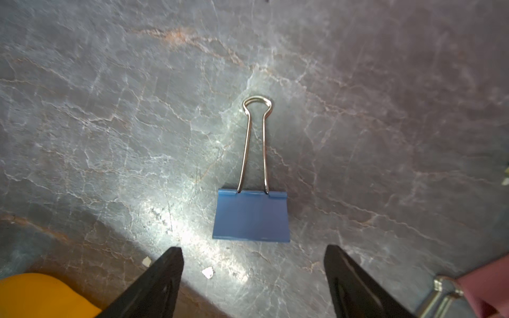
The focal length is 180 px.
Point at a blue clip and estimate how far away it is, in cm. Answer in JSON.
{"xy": [251, 213], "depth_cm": 12.6}
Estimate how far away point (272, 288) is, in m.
0.143
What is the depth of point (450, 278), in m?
0.140
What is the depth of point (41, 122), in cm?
13.8
